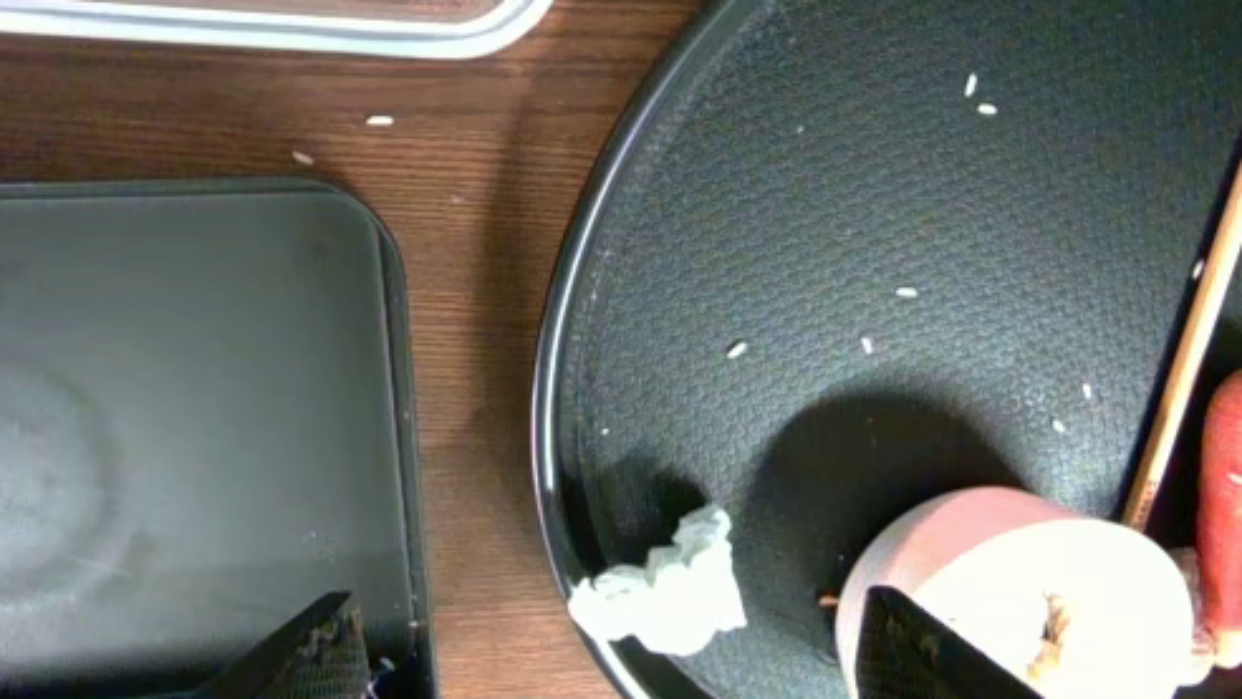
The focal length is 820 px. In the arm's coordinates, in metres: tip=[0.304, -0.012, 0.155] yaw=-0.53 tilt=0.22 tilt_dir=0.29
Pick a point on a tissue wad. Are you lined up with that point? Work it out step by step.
Tissue wad: pixel (662, 584)
Going straight down, the gripper lands at: (536, 315)
Offset right in the picture: about 0.037 m
Offset up in the picture: about -0.086 m
Picture right, in the arm's axes = (cos(yaw), sin(yaw)) = (cos(-0.53), sin(-0.53)) = (0.863, -0.506)
Picture up, in the arm's axes = (-sin(yaw), cos(yaw)) = (0.506, 0.863)
Move = offset right * picture right + offset up * picture up = 0.037 * (0.863, -0.506) + (-0.086) * (0.506, 0.863) = (-0.012, -0.093) m
New position = tip + move = (0.304, -0.012) + (-0.012, -0.093) = (0.292, -0.105) m
Distance to move = sqrt((-0.012)^2 + (-0.093)^2) = 0.094 m
Lined up (within 0.02 m)? 0.094 >= 0.02, so no
